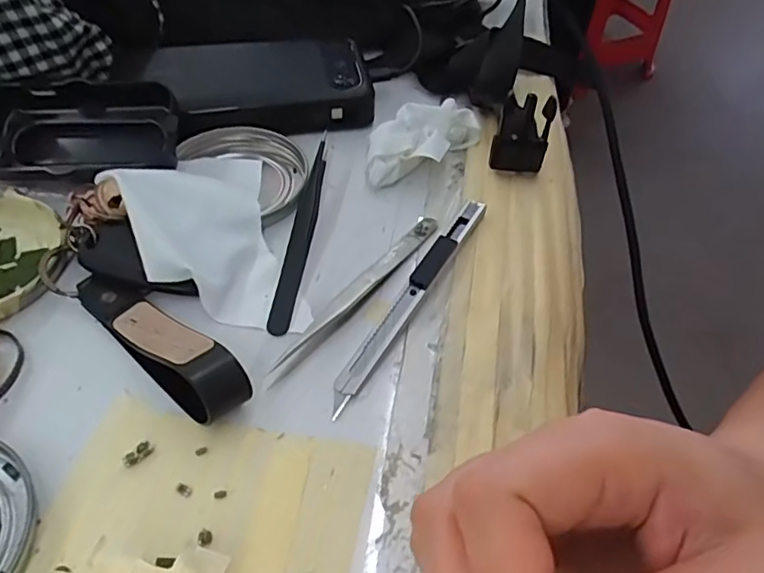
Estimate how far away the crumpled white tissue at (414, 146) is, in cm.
34.1
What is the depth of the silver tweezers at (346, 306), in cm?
27.8
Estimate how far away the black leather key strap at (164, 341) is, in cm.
24.6
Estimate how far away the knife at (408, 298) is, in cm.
27.4
